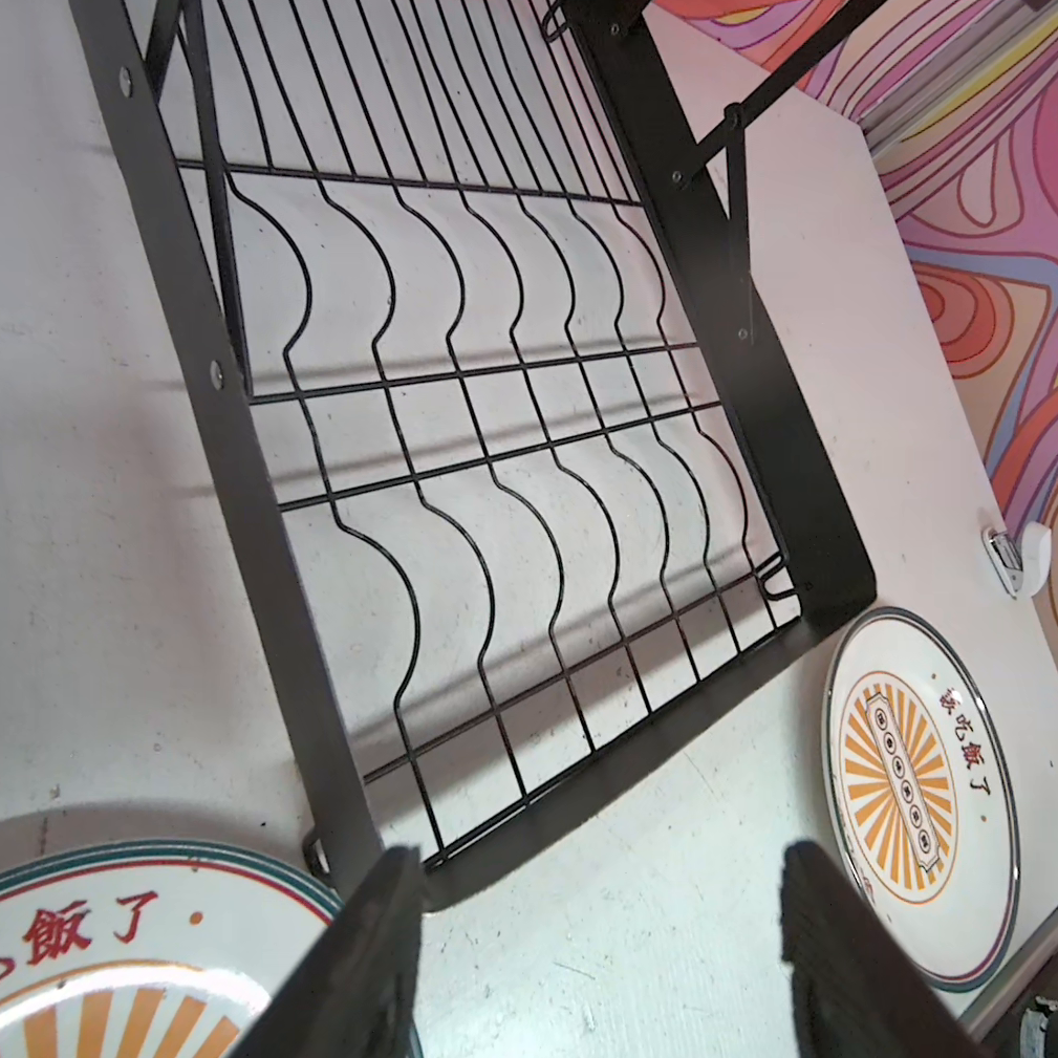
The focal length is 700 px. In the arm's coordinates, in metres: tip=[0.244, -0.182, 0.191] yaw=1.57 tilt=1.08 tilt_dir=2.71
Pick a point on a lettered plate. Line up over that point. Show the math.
Lettered plate: at (62, 998)
Spot straight below the gripper: (256, 884)
Error right in the image: about -0.041 m
Error up in the image: about -0.024 m
Image right, in the arm's axes = (cos(yaw), sin(yaw)) = (cos(1.57), sin(1.57)) = (0.001, 1.000)
Image up, in the arm's axes = (-sin(yaw), cos(yaw)) = (-1.000, 0.001)
Move = error right * image right + error up * image up = -0.041 * (0.001, 1.000) + (-0.024) * (-1.000, 0.001) = (0.024, -0.041) m
New position = tip + move = (0.244, -0.182) + (0.024, -0.041) = (0.268, -0.223) m
Distance to move = sqrt(0.024^2 + (-0.041)^2) = 0.048 m
Already lined up (within 0.02 m)? 0.048 >= 0.02, so no
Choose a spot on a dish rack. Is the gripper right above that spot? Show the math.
Dish rack: at (544, 535)
Spot straight below the gripper: (256, 884)
Error right in the image: about 0.095 m
Error up in the image: about 0.128 m
Image right, in the arm's axes = (cos(yaw), sin(yaw)) = (cos(1.57), sin(1.57)) = (0.001, 1.000)
Image up, in the arm's axes = (-sin(yaw), cos(yaw)) = (-1.000, 0.001)
Move = error right * image right + error up * image up = 0.095 * (0.001, 1.000) + 0.128 * (-1.000, 0.001) = (-0.128, 0.095) m
New position = tip + move = (0.244, -0.182) + (-0.128, 0.095) = (0.116, -0.087) m
Distance to move = sqrt((-0.128)^2 + 0.095^2) = 0.159 m
Lined up (within 0.02 m)? 0.159 >= 0.02, so no
